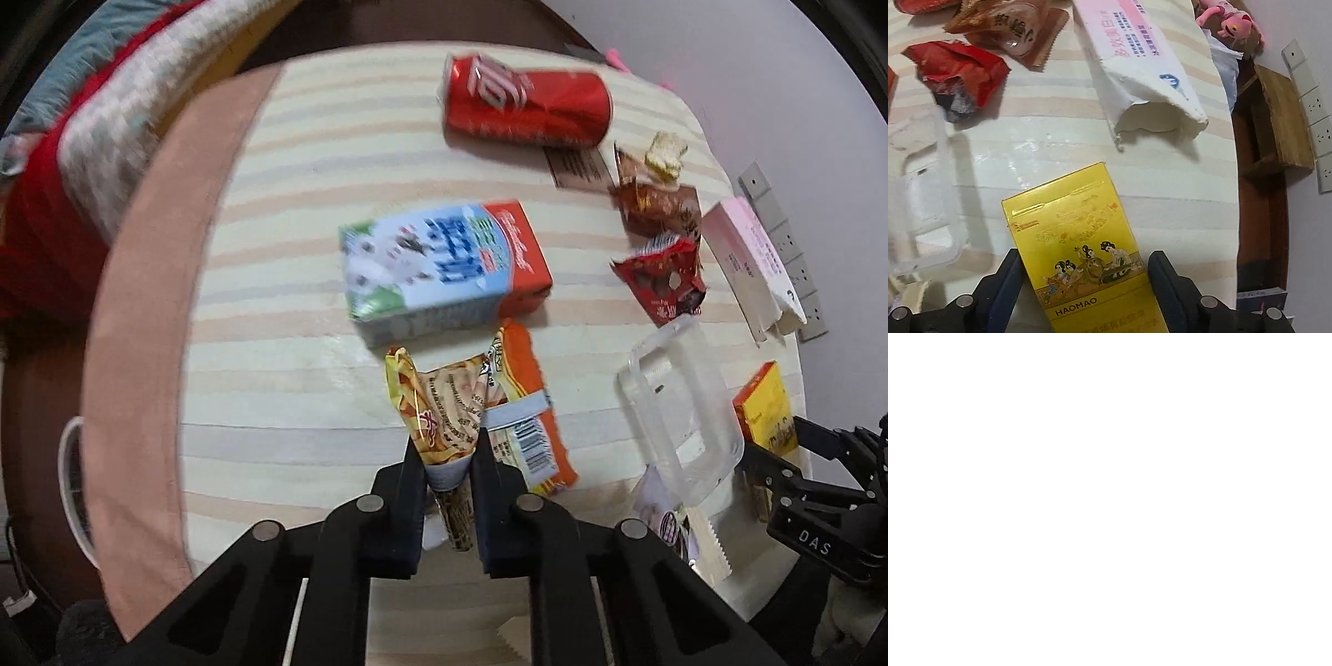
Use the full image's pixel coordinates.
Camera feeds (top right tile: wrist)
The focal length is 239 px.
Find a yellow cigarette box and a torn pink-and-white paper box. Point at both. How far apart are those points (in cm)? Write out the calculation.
Yellow cigarette box: at (1084, 259), depth: about 10.6 cm
Torn pink-and-white paper box: at (1135, 65), depth: about 10.7 cm
Offset in the image plane: about 9.8 cm
Depth offset = 10.7 - 10.6 = 0.1 cm
Total distance = sqrt(offset in the image plane^2 + depth offset^2) = sqrt(9.8^2 + 0.1^2) = 9.8 cm
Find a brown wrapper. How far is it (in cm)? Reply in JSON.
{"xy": [1010, 22], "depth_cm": 12.1}
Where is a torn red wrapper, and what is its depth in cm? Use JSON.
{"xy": [957, 77], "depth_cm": 10.8}
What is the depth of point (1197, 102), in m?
0.104
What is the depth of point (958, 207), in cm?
12.6
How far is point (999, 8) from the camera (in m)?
0.116
